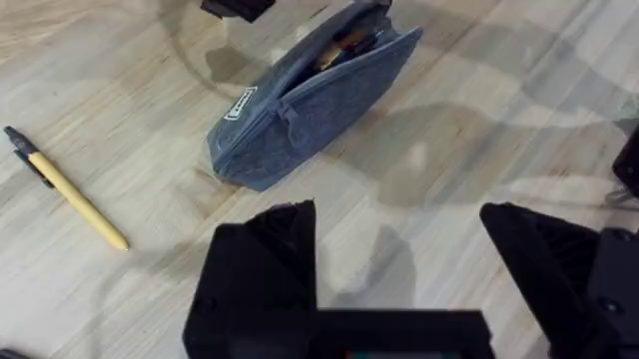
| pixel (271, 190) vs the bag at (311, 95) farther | pixel (271, 190) |
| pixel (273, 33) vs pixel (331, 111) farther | pixel (273, 33) |
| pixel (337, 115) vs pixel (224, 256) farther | pixel (337, 115) |
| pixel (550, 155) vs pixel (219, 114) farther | pixel (550, 155) |
